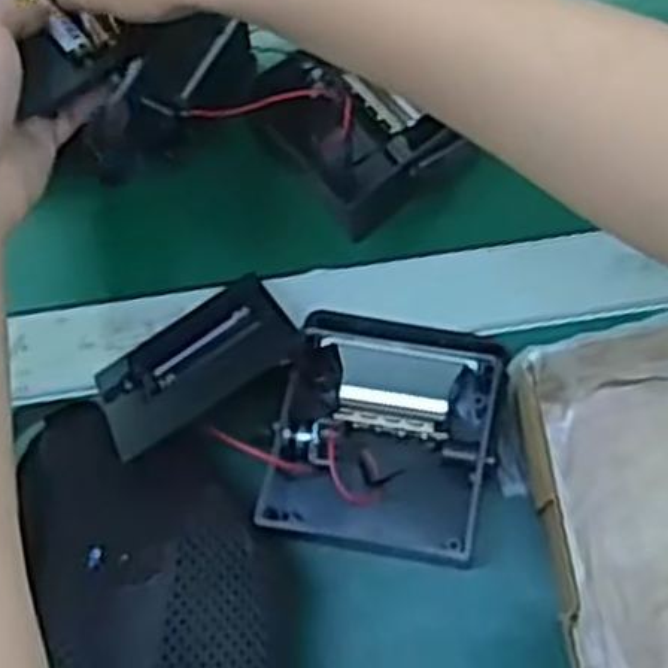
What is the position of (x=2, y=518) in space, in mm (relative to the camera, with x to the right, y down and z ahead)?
(-105, 57, 381)

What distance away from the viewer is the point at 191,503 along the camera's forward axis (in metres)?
0.448

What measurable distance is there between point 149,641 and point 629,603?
0.187 meters

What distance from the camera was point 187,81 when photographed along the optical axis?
0.513 meters

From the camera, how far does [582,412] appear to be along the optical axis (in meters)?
0.468

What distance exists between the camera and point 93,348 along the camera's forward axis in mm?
514

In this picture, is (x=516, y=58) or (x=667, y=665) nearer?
(x=516, y=58)

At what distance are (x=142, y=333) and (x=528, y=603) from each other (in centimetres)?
20.9

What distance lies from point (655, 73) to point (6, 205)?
251 millimetres

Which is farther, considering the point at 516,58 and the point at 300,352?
the point at 300,352

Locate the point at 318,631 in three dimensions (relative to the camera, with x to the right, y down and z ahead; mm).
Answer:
(-4, 117, 462)

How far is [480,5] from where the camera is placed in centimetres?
33.8

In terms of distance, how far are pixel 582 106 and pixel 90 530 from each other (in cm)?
24.0

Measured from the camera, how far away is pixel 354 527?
0.469 m

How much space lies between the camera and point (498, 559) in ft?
1.516

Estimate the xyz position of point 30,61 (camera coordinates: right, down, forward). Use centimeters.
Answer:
(-13.1, -12.0, 48.1)

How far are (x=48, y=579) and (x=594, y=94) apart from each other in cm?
25.9

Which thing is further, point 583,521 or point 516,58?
point 583,521

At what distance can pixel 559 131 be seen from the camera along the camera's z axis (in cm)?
34.7

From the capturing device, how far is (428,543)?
1.532 ft

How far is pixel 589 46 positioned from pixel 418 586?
0.793 ft
